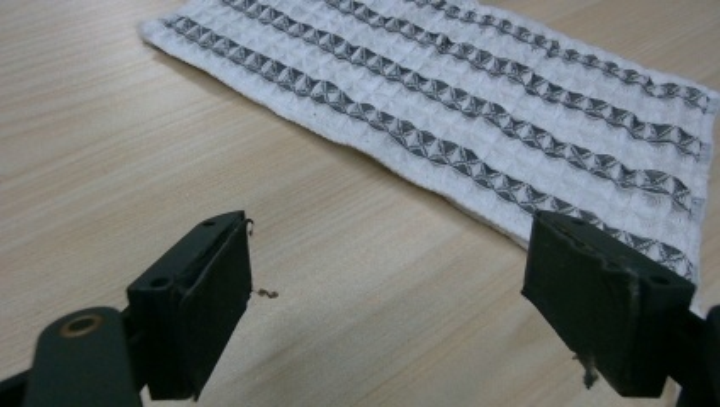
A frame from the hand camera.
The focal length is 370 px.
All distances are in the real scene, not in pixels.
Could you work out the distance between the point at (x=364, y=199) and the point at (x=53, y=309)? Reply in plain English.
A straight line from the point at (x=364, y=199) to the point at (x=53, y=309) would be 11.6 centimetres long.

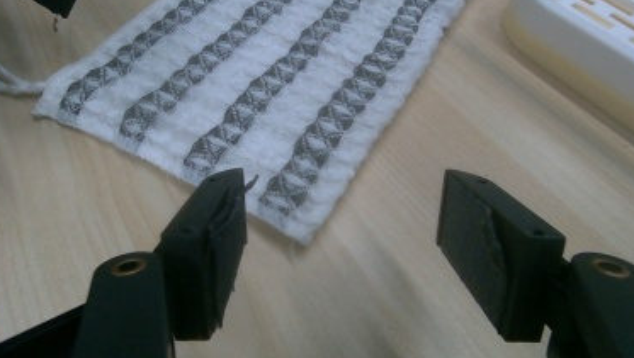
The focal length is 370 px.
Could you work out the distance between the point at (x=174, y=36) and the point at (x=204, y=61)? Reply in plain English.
A straight line from the point at (x=174, y=36) to the point at (x=204, y=61) would be 2.5 centimetres long.

